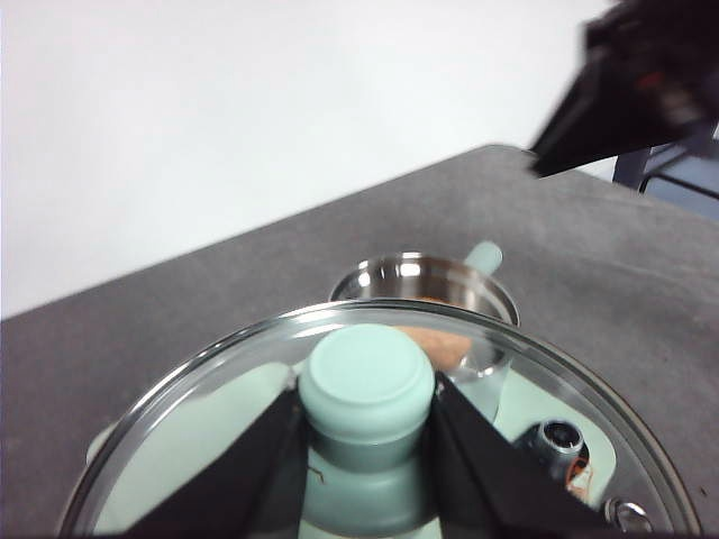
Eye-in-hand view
Estimate, in the real 3D scene, the distance from the spot at (279, 270) to the lid located at (540, 370).

I'd say 567 mm.

Depth estimate for the spot at (279, 270), please.

Close to 698 mm.

how far away is the spot at (427, 428) from the camera in this shot

Its depth is about 104 mm.

The lid located at (540, 370) vs the spot at (364, 192), which is nearer the lens?

The lid located at (540, 370) is nearer.

Going by depth from the camera, is the spot at (83, 144) the nearer one relative to the spot at (314, 167)?

Yes

I want to know how far the spot at (314, 167) is from the spot at (660, 246).

Roughly 541 mm in a straight line.

Estimate the camera's range to the spot at (322, 513).

It's roughly 107 mm from the lens.

Is the spot at (660, 246) less than 1700 mm away from where the picture was taken?

Yes

